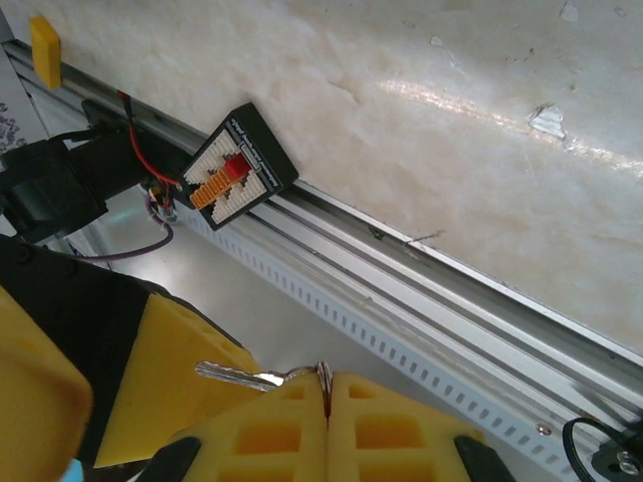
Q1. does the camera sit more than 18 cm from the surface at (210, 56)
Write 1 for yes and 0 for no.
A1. 1

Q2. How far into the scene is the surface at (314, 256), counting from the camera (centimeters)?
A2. 35.6 cm

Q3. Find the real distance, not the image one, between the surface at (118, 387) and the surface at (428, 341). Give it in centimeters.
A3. 24.4 cm

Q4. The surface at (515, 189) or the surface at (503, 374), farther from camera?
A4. The surface at (503, 374)

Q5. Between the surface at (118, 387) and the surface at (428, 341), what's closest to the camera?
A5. The surface at (118, 387)

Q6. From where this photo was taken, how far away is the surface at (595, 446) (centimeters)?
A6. 26.6 cm

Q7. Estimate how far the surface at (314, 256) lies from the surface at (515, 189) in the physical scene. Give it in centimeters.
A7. 19.1 cm

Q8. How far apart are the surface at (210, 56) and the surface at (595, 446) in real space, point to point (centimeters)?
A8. 38.9 cm

